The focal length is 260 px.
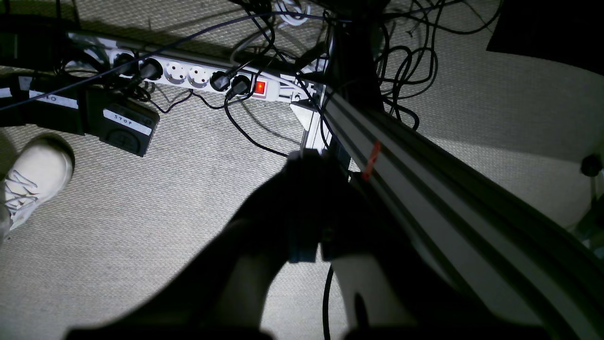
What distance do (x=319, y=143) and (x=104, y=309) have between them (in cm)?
86.2

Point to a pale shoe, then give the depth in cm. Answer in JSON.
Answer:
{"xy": [33, 177], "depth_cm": 52.3}

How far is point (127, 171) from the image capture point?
616 mm

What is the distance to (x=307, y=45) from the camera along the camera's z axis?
20.94 inches

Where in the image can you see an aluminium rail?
[424,165]

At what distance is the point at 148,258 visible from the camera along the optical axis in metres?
0.741

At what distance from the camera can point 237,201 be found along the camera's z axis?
70.2 cm

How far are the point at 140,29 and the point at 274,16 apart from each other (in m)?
0.261

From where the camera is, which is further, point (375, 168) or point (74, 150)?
point (74, 150)

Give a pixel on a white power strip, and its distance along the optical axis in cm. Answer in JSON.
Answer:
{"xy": [188, 75], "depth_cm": 47.7}

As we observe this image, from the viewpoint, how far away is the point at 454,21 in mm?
589

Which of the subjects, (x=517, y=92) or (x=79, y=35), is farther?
(x=517, y=92)

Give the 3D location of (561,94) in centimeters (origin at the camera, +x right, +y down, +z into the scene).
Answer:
(71.5, -22.0, 70.8)

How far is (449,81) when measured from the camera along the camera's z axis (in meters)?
0.661

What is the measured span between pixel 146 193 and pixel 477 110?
2.999 feet

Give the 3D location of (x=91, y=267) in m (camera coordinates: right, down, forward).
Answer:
(-0.613, 0.268, 0.721)

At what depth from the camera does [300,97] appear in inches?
21.08

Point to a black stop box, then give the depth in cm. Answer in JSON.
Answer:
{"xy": [124, 124], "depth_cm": 54.0}

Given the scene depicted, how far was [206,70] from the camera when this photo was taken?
473 mm

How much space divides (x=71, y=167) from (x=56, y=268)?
354 mm
